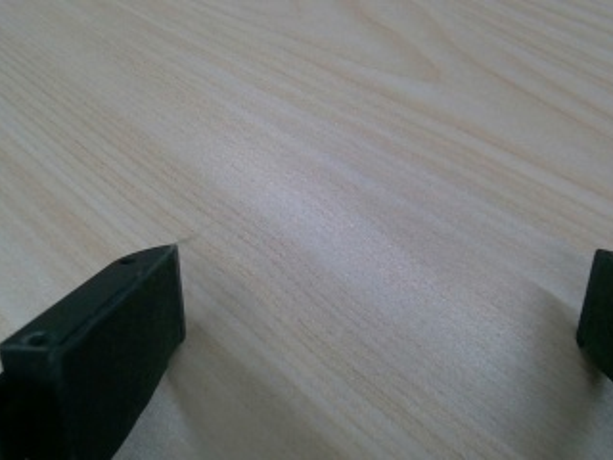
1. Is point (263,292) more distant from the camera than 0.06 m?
Yes
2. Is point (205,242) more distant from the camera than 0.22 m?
No
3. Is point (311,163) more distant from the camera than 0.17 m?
No
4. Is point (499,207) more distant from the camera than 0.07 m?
Yes
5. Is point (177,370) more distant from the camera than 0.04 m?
Yes
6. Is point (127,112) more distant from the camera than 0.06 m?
Yes
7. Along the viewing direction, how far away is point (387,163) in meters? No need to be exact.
0.12 m
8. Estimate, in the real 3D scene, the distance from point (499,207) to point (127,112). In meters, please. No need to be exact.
0.11 m
